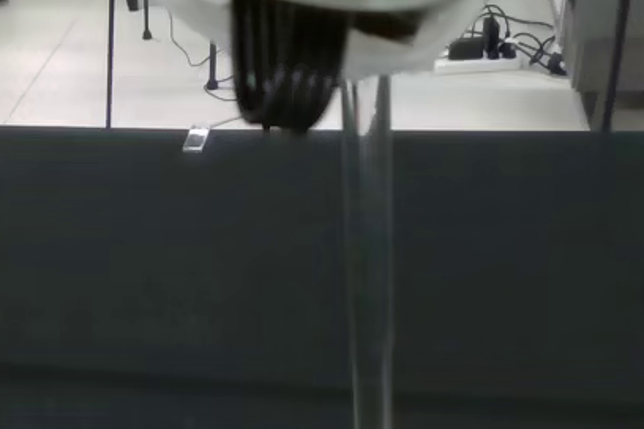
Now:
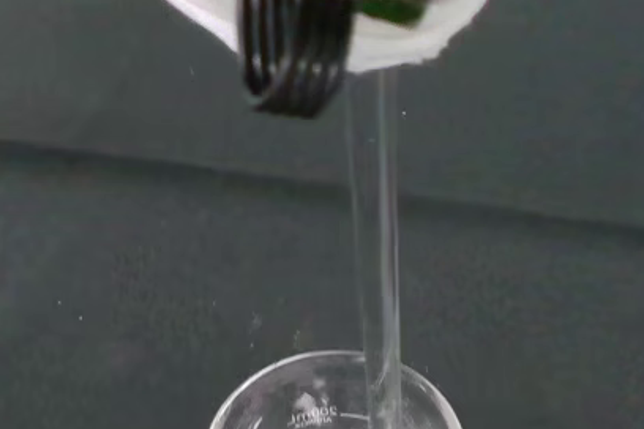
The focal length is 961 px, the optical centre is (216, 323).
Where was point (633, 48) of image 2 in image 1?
[346, 265]
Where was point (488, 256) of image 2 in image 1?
[255, 416]
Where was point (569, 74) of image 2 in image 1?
[303, 286]
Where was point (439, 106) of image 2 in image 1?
[216, 312]
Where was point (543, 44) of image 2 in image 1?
[286, 266]
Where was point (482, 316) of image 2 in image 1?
out of view
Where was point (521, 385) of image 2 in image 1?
out of view
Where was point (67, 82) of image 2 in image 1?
out of view
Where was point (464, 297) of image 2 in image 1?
out of view
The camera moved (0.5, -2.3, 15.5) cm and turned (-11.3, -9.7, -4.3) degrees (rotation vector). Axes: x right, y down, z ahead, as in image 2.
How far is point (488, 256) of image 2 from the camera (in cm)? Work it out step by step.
Same point in image 1: (255, 416)
Lens distortion: small
Without the rotation = (255, 416) rotated by (11.3, 9.7, 4.3) degrees = (421, 234)
Shift in x = 421 - 488 = -67 px
Pixels from centre = 421 - 216 = 205 px
Depth = (focal length * move right - pixels from centre * move ahead) / shift = (961 * 0.5 - 205 * 15.5) / (-67) = (480.5 - 3177.5) / (-67) = -2697 / (-67) = 40.3 cm
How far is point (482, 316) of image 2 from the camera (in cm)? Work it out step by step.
Same point in image 1: out of view, so can't triangulate
Estimated depth ~ 39.1 cm
